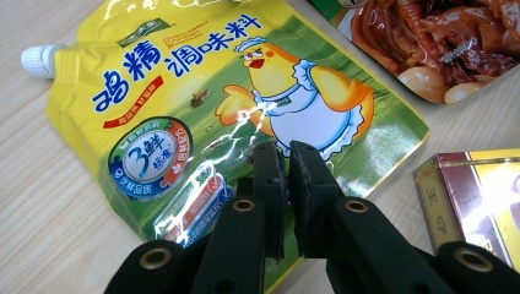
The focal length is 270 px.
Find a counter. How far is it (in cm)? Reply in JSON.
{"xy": [42, 202], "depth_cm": 14.3}
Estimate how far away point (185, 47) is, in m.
0.148
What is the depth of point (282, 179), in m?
0.082
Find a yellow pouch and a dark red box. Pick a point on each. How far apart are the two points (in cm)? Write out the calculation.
Yellow pouch: at (202, 115), depth ~ 12.4 cm
Dark red box: at (476, 202), depth ~ 9.6 cm
Offset in the image plane ~ 11.1 cm
Depth offset = 12.4 - 9.6 = 2.8 cm
Total distance = sqrt(offset in the image plane**2 + depth offset**2) = sqrt(11.1**2 + 2.8**2) = 11.4 cm
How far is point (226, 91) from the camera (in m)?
0.128
